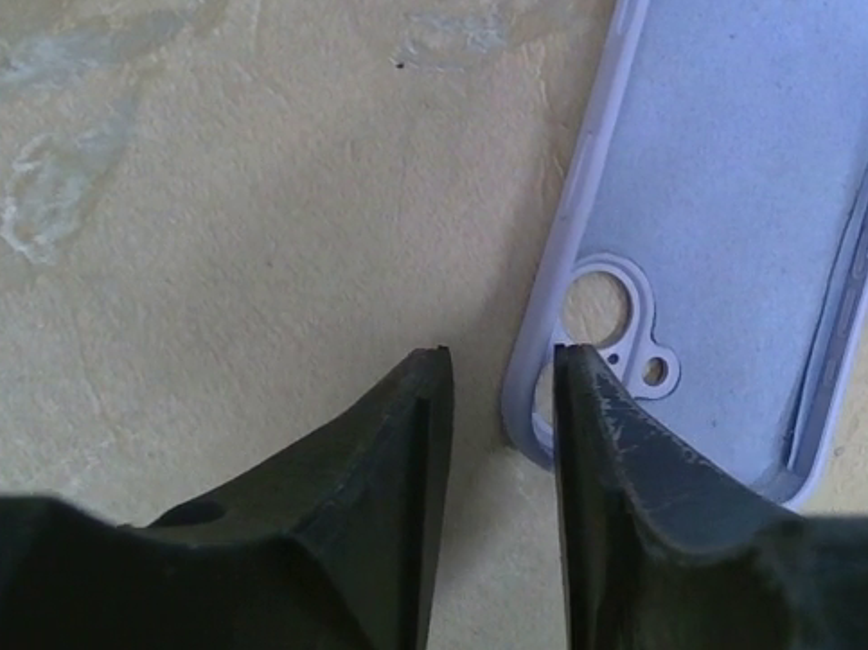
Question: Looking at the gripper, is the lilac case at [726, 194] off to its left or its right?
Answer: right

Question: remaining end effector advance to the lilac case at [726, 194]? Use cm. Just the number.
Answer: 4.3

